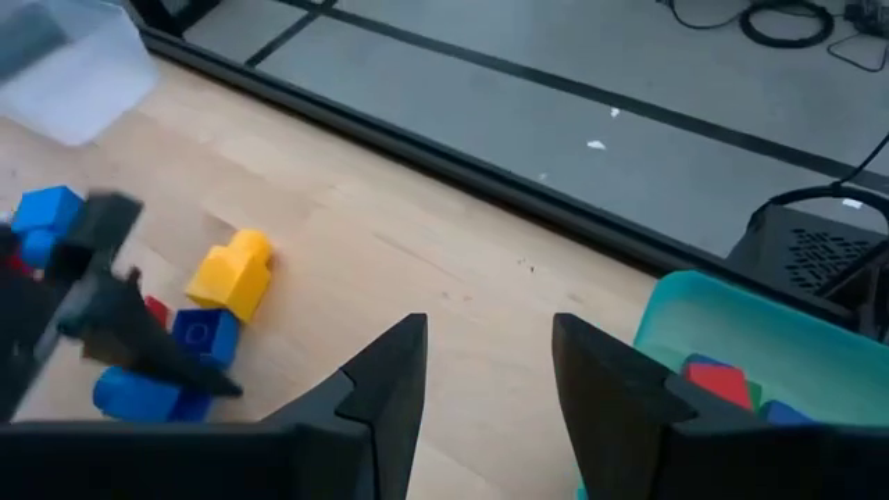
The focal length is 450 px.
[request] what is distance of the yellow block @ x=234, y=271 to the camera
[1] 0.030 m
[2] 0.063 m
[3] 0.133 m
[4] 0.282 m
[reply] [4] 0.282 m
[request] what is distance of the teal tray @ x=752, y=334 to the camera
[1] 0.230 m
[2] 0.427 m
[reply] [1] 0.230 m
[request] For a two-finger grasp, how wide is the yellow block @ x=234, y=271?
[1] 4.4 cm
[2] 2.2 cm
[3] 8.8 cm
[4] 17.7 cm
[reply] [1] 4.4 cm
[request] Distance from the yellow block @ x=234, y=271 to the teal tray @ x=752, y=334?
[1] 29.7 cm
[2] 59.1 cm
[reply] [1] 29.7 cm
